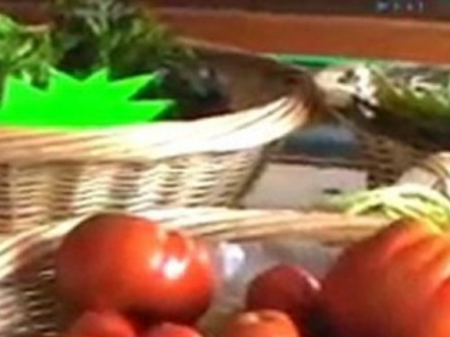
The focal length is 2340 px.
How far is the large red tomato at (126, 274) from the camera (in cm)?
147.7
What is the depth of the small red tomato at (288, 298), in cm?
147.9
